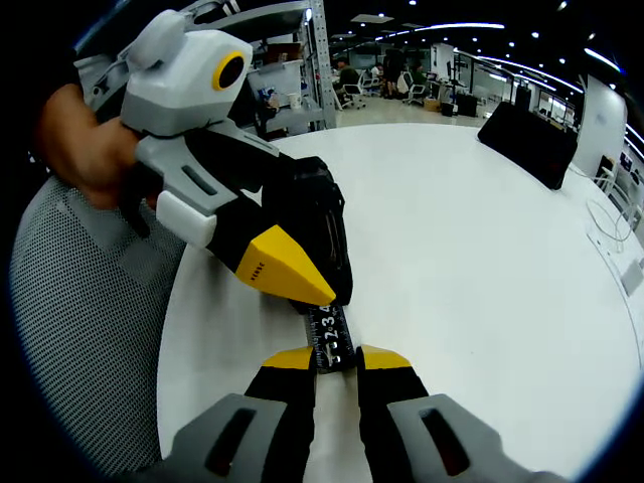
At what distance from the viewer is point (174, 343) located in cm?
13.0

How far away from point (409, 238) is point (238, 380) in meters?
0.176

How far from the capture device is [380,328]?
0.430 feet

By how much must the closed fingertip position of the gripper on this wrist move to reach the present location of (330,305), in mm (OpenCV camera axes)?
(-4, -24, 10)

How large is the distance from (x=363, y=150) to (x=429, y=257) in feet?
0.758

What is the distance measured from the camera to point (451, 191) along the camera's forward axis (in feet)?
0.744

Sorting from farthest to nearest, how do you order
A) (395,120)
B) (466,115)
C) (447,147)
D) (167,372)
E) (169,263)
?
(466,115)
(395,120)
(447,147)
(169,263)
(167,372)

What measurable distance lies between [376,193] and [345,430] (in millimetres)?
224

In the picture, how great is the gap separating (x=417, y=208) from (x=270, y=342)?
0.186 meters

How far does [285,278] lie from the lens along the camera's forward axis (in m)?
0.099

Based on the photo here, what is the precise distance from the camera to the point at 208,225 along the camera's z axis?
8.3 centimetres

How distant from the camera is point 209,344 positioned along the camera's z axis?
13.1 cm

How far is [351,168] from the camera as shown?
28.2 cm

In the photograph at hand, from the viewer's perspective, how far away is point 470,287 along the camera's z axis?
0.461ft

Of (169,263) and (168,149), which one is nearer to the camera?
(168,149)

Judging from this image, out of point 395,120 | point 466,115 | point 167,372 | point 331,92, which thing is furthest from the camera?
point 466,115

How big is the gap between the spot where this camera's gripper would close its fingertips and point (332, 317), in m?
0.018

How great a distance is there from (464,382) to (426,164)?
283 mm

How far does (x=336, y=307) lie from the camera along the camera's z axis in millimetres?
135

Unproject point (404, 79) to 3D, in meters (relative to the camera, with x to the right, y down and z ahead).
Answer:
(1.622, -3.698, 3.442)

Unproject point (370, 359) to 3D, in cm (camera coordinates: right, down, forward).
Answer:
(1.8, 5.1, 8.7)

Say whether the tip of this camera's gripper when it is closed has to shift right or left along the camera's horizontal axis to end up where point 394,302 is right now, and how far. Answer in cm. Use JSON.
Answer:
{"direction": "right", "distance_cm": 4.1}

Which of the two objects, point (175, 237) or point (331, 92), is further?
point (331, 92)

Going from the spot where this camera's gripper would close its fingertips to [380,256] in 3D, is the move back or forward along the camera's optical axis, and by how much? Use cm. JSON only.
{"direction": "forward", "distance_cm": 4.7}

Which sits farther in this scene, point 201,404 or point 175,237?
point 175,237

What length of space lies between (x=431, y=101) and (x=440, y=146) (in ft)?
14.685

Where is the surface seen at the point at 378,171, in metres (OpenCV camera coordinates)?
(0.065, -0.102, 0.269)
